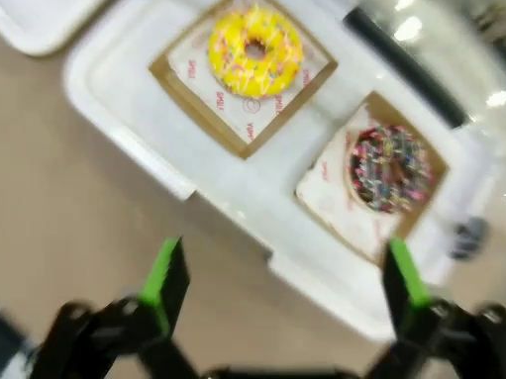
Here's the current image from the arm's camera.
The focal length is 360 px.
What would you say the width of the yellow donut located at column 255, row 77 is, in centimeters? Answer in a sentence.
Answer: The yellow donut located at column 255, row 77 measures 8.9 cm across.
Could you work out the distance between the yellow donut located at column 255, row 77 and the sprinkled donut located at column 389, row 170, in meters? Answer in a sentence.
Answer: The sprinkled donut located at column 389, row 170 lies at a distance from the yellow donut located at column 255, row 77 of about 0.161 m.
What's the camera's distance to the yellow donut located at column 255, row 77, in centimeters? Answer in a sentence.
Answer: The camera is separated from the yellow donut located at column 255, row 77 by 33.3 cm.
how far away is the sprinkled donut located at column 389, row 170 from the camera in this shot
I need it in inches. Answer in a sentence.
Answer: The sprinkled donut located at column 389, row 170 lies at roughly 13.7 in from the camera.
